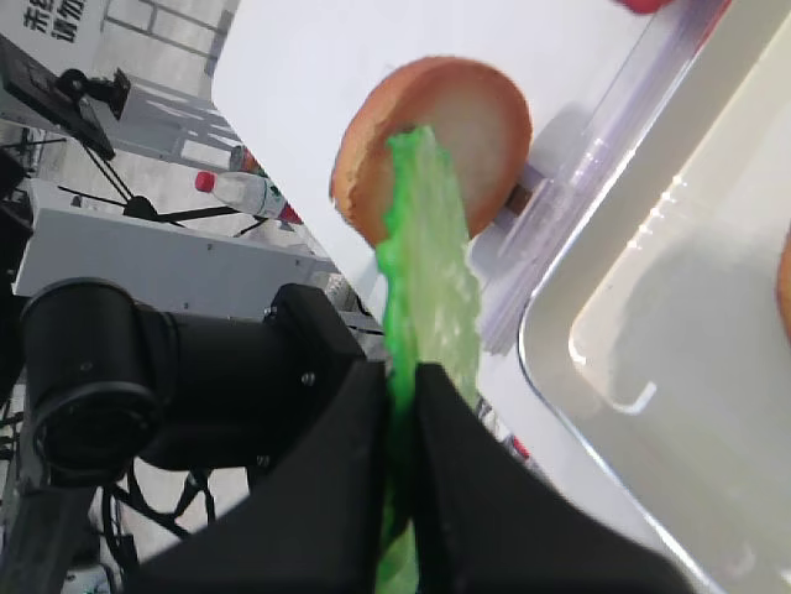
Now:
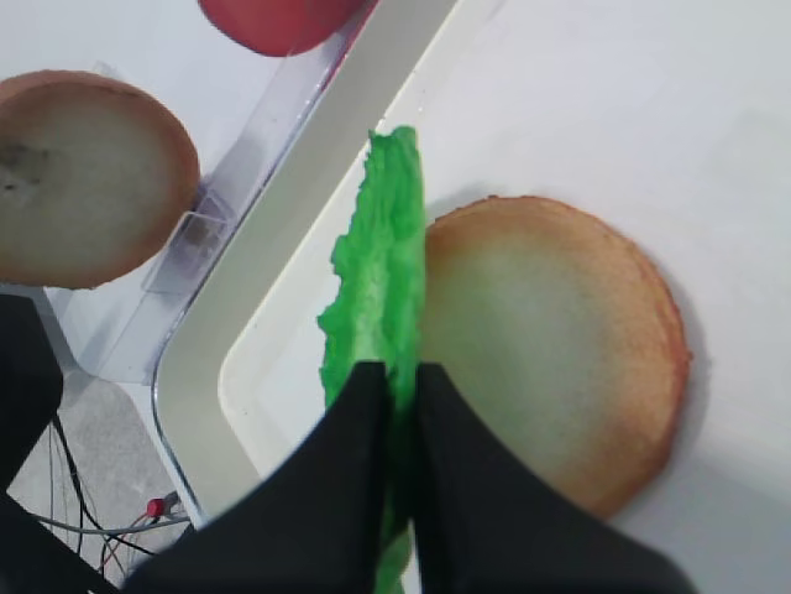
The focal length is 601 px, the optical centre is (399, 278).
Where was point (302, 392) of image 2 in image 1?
[677, 343]
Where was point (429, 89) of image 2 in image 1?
out of view
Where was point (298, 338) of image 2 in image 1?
[664, 291]
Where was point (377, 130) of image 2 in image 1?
[747, 77]
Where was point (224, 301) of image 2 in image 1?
[581, 260]
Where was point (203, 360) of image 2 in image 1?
[555, 319]
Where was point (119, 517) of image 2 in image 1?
hidden
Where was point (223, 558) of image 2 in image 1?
on the gripper
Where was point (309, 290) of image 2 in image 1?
[673, 243]
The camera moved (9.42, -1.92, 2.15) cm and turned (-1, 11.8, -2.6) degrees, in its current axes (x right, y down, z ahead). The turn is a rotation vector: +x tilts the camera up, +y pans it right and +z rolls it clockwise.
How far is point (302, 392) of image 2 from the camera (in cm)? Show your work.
Match in image 1: (677, 343)
Lens distortion: small
Without the rotation = (677, 343) rotated by (1, -11.8, 2.6) degrees = (535, 337)
Shift in x = 535 - 302 = 233 px
Pixels from centre = 535 - 399 = 136 px
Depth = (focal length * move right - pixels from centre * move ahead) / shift = (601 * 9.42 - 136 * 2.15) / 233 = (5661.42 - 292.4) / 233 = 5369.02 / 233 = 23.0 cm
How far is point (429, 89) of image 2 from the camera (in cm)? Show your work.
Match in image 1: out of view, so can't triangulate
Estimated depth: about 22.1 cm
